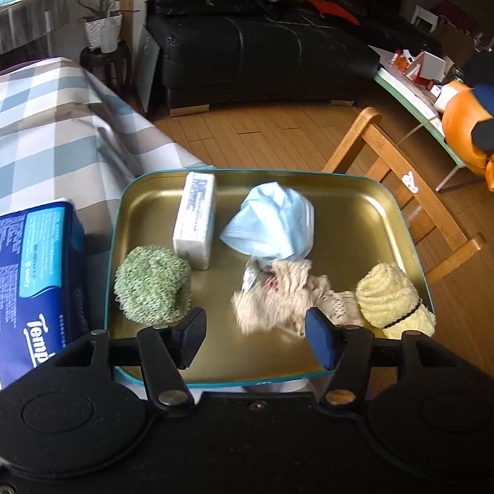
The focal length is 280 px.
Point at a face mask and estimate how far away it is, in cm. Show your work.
Pixel: (274, 224)
Opposite edges: (241, 204), (310, 251)
Size in pixels = √((310 - 241)² + (251 - 204)²) = 83 px
Physical size ≈ 8.0 cm
Distance = focal length × physical size / size in pixels = 280 × 8.0 / 83 = 27.0 cm
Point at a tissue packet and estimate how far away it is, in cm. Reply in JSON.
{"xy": [194, 220], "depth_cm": 22.5}
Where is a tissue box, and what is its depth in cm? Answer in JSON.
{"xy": [27, 281], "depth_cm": 15.5}
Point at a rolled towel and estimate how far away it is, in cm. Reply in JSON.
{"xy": [392, 296], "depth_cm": 21.7}
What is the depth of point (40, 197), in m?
0.252
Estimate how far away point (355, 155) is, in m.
0.381
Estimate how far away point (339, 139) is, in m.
1.102
